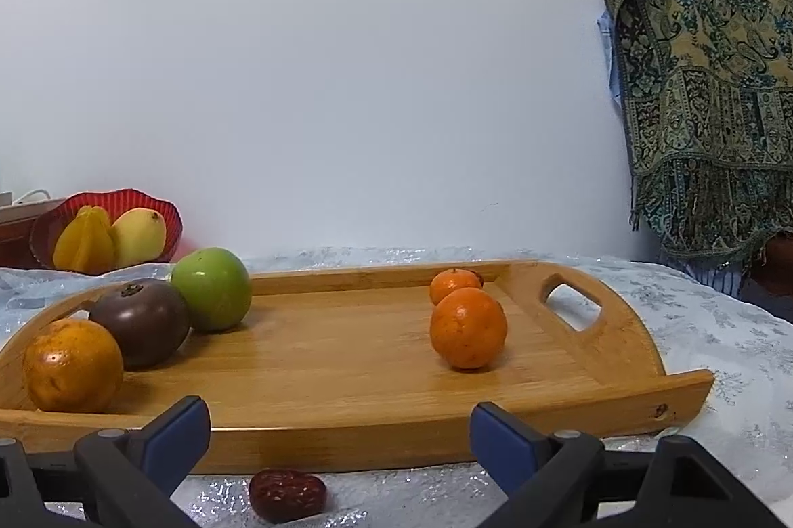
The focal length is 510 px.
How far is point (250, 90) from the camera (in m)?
0.732
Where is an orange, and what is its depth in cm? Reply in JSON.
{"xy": [468, 326], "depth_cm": 25.0}
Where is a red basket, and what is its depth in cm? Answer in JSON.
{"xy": [51, 223], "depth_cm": 63.7}
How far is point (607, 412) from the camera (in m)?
0.185
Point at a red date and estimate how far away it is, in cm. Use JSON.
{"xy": [280, 495], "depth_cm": 17.0}
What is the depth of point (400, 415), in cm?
18.8
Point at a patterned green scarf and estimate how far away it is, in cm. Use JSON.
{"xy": [739, 106], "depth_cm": 57.9}
